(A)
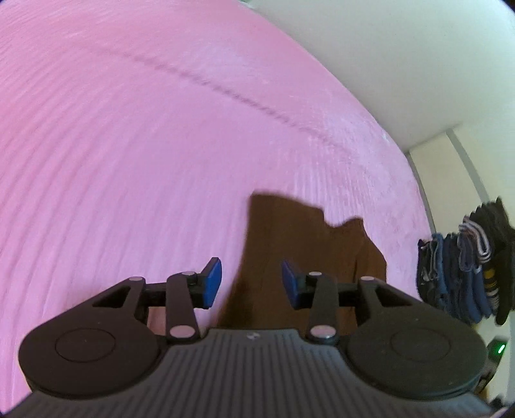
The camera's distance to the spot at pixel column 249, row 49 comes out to forty-two centimetres.
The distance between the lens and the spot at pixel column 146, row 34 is twenty-six centimetres.
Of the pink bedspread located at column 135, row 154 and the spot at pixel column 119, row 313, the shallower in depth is the spot at pixel column 119, row 313.
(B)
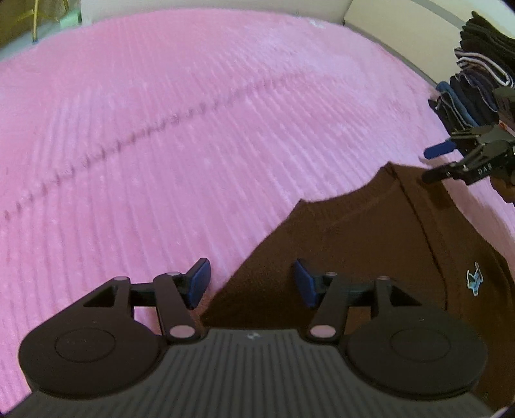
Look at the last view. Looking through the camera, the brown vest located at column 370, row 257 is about eighteen centimetres away.
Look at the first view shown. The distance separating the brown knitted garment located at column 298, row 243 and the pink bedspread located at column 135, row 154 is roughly nineteen centimetres.
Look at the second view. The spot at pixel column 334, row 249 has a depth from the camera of eighteen centimetres.
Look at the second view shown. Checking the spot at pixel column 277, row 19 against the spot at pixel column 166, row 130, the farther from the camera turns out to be the spot at pixel column 277, row 19.
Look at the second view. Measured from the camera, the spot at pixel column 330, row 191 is twenty-two centimetres away.
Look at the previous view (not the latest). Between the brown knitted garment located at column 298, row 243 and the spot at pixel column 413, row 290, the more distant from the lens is the spot at pixel column 413, row 290.
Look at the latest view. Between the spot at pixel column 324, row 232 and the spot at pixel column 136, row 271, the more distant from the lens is the spot at pixel column 324, row 232.
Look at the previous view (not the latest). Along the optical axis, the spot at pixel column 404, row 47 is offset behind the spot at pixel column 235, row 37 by twenty-eight centimetres.
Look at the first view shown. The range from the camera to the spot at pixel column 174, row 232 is nineteen centimetres.
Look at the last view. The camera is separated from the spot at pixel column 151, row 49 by thirty-two centimetres.
